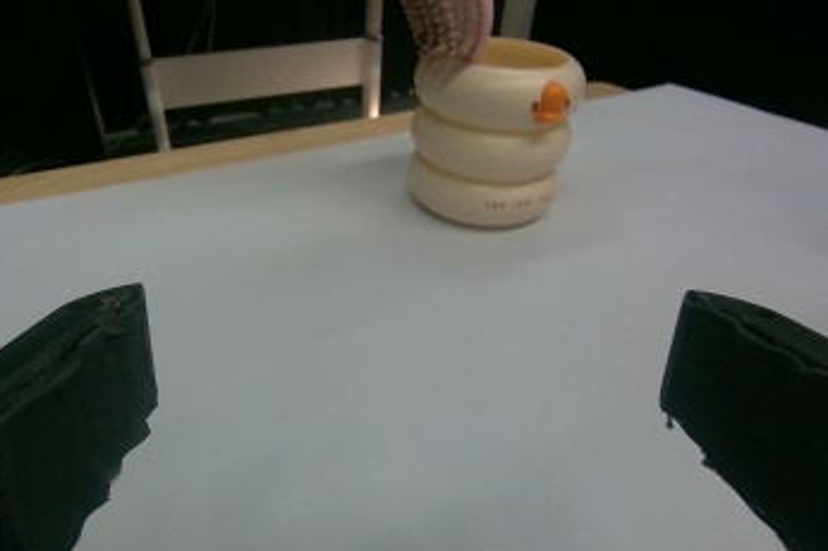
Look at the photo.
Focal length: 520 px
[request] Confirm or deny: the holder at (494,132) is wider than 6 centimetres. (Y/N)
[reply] Y
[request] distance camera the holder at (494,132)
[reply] Approx. 30.2 centimetres
